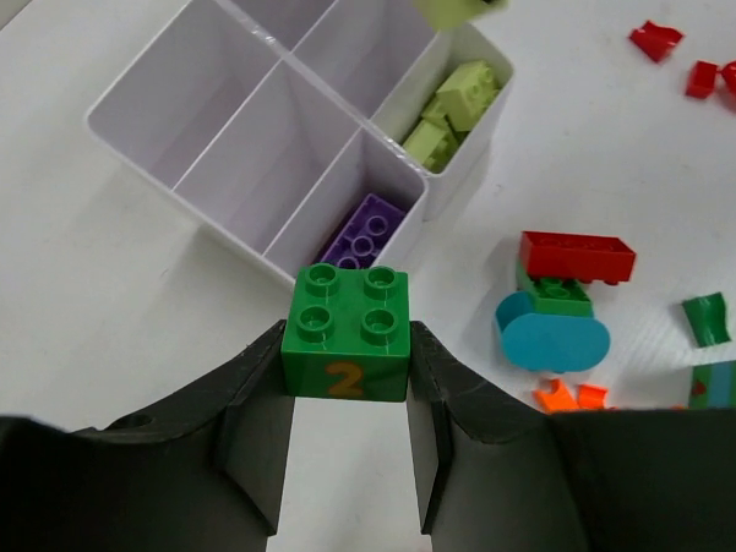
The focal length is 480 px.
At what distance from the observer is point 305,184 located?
35.3 cm

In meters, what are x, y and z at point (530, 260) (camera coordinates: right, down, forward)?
(0.101, -0.010, 0.296)

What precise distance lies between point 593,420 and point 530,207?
0.33 meters

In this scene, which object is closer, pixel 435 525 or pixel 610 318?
pixel 435 525

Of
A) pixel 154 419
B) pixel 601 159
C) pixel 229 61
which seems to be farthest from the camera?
pixel 601 159

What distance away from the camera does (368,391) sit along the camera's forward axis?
12.3 centimetres

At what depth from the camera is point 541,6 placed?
15.31 inches

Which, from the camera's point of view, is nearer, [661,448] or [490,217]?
[661,448]

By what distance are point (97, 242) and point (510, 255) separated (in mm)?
302

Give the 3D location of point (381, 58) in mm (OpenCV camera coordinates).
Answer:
(10, -156, 343)

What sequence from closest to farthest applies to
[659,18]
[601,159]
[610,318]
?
[610,318] < [601,159] < [659,18]

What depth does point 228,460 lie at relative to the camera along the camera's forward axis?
3.07 inches

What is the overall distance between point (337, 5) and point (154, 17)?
23.2 cm

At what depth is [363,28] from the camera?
0.30 m

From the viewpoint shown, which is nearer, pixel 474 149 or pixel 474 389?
pixel 474 389

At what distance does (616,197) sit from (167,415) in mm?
347

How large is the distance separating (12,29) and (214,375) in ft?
1.57

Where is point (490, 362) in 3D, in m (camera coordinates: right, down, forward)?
(0.081, 0.057, 0.315)

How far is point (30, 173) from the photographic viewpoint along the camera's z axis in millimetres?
373

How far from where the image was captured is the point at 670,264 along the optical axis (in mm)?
326

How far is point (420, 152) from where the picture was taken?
0.32 metres

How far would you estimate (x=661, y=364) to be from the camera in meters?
0.31

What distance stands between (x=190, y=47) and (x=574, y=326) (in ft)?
0.86
